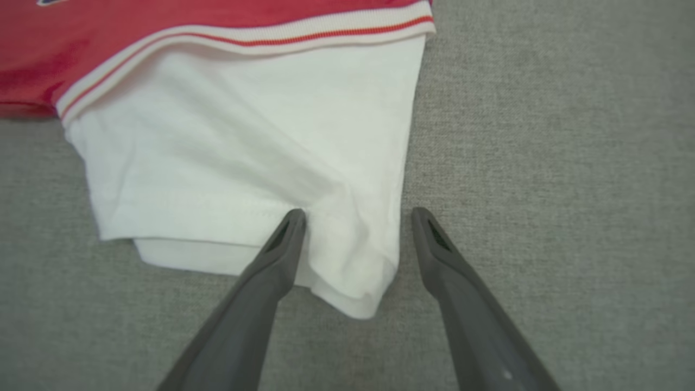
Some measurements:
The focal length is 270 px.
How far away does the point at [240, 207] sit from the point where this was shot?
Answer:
10 cm.
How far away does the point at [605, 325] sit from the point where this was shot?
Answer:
9 cm.
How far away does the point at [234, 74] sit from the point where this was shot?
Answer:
11 cm.
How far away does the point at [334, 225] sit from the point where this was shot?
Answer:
10 cm.
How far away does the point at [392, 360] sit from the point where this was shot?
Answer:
9 cm.
